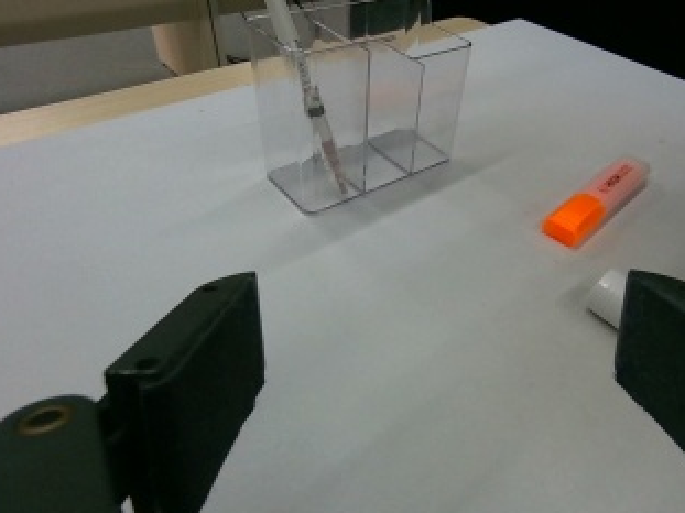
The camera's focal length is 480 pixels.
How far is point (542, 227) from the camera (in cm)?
31.1
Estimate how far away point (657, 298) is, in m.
0.084
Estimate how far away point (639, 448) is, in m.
0.208
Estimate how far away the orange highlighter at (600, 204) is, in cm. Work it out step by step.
Physical size: about 2.7 cm
Edges: (585, 186), (611, 216)
Size in pixels = sqrt((611 - 585)^2 + (216 - 186)^2) = 40 px
Distance = focal length * physical size / size in pixels = 480 * 2.7 / 40 = 32.4 cm
